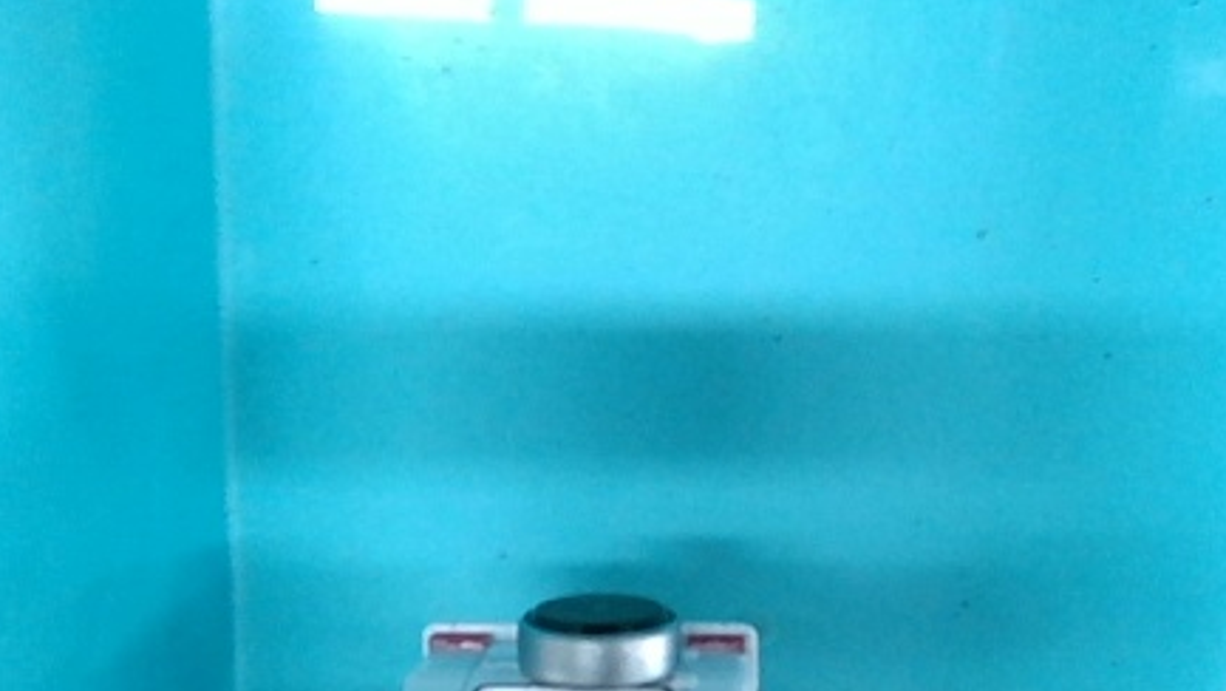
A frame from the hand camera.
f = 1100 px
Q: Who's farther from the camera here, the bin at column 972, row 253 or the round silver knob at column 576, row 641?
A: The bin
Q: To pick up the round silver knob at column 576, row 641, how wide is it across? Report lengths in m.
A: 0.022 m
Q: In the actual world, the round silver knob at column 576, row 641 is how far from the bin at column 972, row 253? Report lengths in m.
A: 0.120 m
